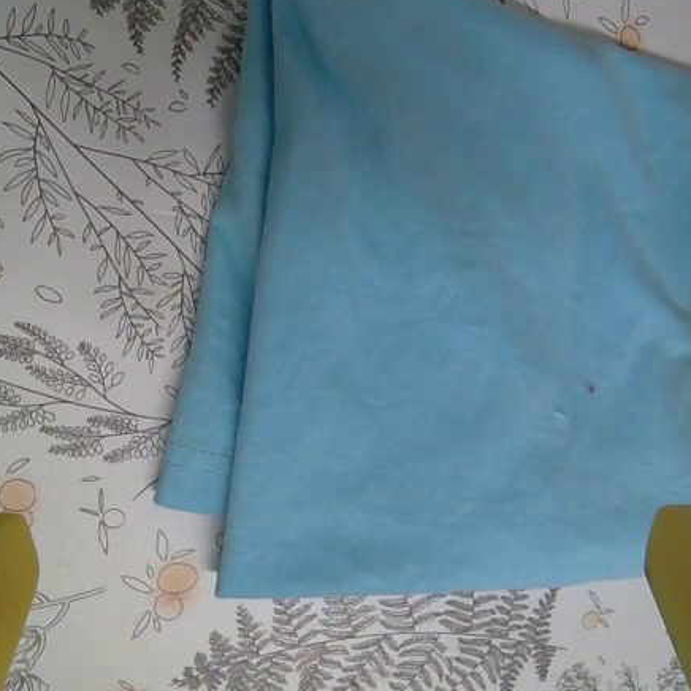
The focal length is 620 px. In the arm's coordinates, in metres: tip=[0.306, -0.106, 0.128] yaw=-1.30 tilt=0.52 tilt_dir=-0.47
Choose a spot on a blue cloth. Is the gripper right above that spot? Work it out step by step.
Blue cloth: at (490, 216)
Going straight down, the gripper lands at: (211, 393)
Error right in the image ≈ 0.103 m
Error up in the image ≈ 0.058 m
Image right, in the arm's axes = (cos(yaw), sin(yaw)) = (cos(-1.30), sin(-1.30)) = (0.267, -0.964)
Image up, in the arm's axes = (-sin(yaw), cos(yaw)) = (0.964, 0.267)
Move = error right · image right + error up · image up = 0.103 · (0.267, -0.964) + 0.058 · (0.964, 0.267) = (0.083, -0.084) m
Goal = tip + move = (0.306, -0.106) + (0.083, -0.084) = (0.389, -0.190) m
Distance to move = √(0.083² + (-0.084)²) = 0.118 m
Lined up (within 0.02 m)? 0.118 ≥ 0.02, so no
